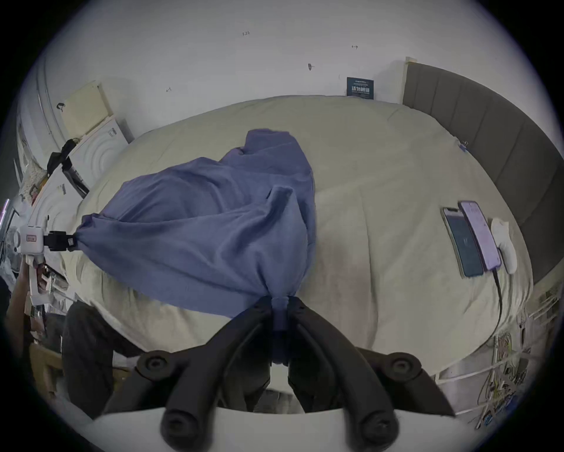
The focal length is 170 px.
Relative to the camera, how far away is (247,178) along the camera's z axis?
0.279 m

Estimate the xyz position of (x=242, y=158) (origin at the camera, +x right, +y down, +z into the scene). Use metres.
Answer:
(-0.079, -0.135, 0.310)

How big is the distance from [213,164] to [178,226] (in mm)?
153

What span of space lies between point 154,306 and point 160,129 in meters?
1.302

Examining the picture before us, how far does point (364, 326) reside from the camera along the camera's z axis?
155mm

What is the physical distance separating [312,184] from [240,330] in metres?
0.250

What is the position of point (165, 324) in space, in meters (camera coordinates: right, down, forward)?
(-0.167, 0.140, 0.173)

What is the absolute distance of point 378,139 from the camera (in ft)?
1.155

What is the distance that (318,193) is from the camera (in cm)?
27.0

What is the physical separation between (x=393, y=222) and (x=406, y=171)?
0.499ft

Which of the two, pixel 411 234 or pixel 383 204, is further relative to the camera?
pixel 383 204

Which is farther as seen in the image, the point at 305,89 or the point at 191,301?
the point at 305,89

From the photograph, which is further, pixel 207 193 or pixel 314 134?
pixel 314 134

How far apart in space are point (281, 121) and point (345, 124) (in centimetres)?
20.4

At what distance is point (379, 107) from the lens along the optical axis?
0.546m

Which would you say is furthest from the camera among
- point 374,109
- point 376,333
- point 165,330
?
point 374,109

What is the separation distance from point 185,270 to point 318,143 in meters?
0.375

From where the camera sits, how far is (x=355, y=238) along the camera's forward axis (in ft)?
0.714

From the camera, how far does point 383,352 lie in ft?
0.436

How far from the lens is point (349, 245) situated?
0.213 m

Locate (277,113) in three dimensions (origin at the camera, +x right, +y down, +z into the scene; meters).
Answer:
(-0.018, -0.432, 0.546)

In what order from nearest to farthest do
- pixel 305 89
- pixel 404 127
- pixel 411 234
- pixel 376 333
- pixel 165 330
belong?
1. pixel 376 333
2. pixel 165 330
3. pixel 411 234
4. pixel 404 127
5. pixel 305 89

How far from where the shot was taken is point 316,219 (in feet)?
0.792
